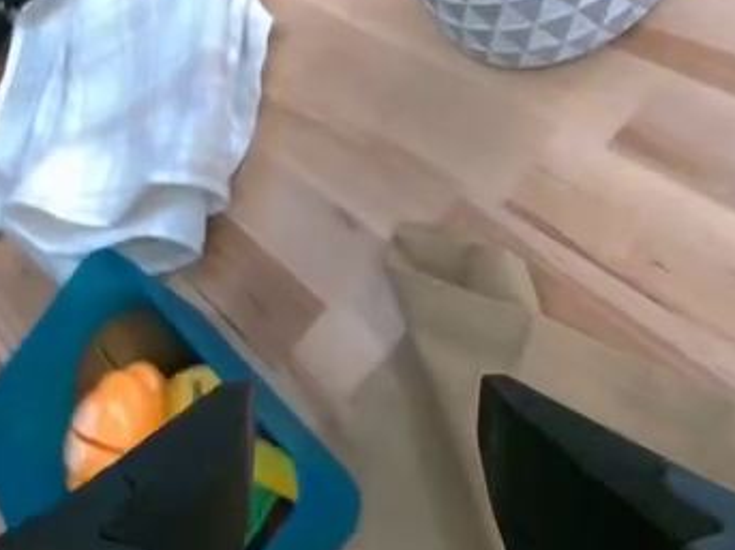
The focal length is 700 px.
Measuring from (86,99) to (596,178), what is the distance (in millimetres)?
344

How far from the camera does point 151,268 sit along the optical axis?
1.321 feet

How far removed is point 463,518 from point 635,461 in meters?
0.22

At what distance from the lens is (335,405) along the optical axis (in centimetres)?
32.9

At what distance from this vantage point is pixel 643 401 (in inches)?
10.63

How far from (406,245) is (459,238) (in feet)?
0.09

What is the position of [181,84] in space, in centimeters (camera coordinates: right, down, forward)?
(-11.3, -11.6, 41.5)

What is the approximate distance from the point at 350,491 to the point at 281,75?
0.827ft

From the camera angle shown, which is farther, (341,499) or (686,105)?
(686,105)

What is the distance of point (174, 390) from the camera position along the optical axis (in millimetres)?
322

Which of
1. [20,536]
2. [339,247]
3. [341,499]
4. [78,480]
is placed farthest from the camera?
[339,247]

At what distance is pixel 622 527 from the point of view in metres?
0.07

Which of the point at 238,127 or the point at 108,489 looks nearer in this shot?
the point at 108,489

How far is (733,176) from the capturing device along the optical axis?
290 millimetres

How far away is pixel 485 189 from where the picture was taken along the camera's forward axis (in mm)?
335

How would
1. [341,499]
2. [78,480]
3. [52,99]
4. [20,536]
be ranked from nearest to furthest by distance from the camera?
[20,536] < [341,499] < [78,480] < [52,99]

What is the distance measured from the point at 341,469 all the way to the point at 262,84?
24.3 cm

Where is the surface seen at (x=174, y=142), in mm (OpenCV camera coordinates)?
(-110, -76, 389)

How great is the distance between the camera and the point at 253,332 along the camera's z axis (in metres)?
0.36

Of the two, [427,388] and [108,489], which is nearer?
[108,489]

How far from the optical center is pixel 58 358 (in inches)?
14.04

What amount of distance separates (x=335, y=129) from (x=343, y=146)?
14 mm

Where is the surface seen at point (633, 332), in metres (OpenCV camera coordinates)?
(0.104, 0.023, 0.285)
